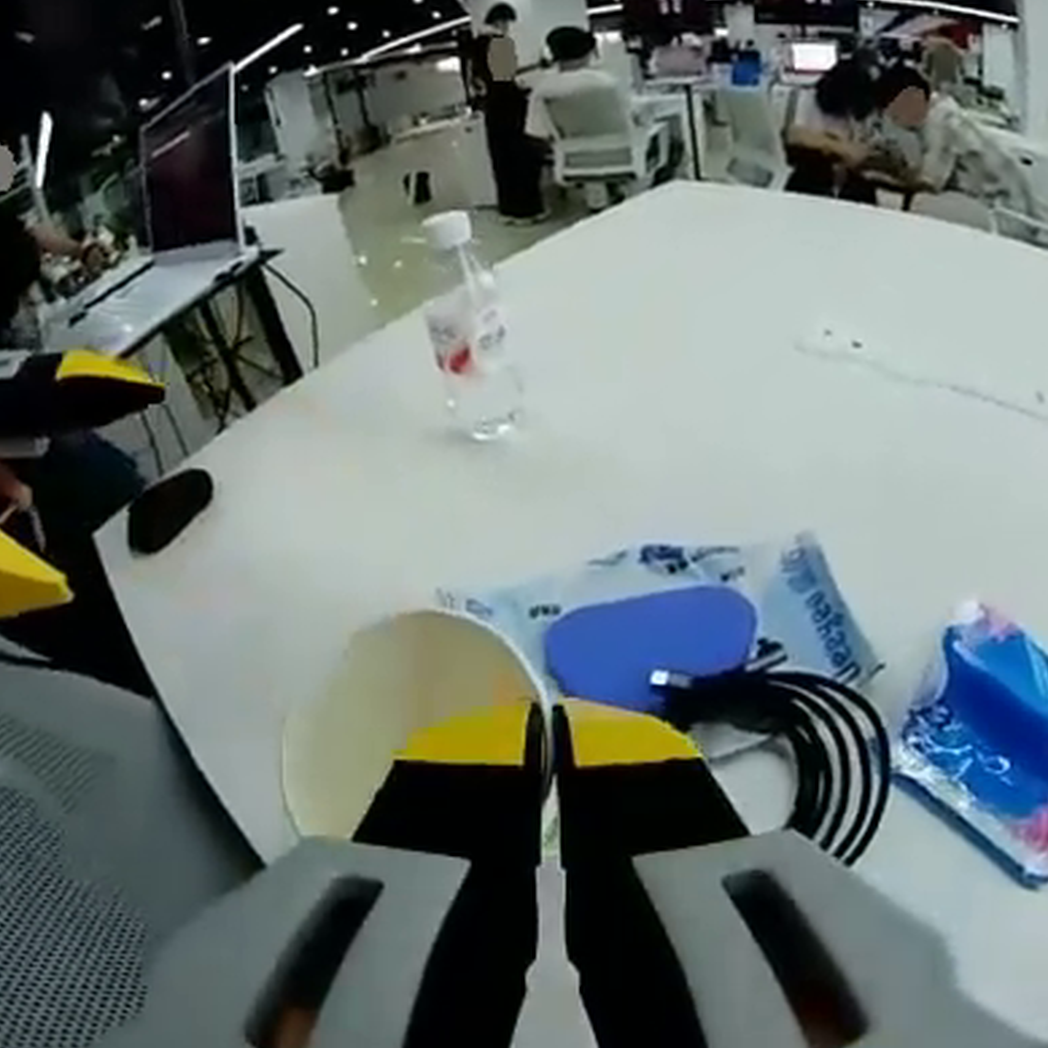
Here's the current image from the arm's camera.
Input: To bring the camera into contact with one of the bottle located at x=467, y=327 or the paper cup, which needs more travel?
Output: the bottle
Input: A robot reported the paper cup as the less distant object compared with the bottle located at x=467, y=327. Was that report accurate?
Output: yes
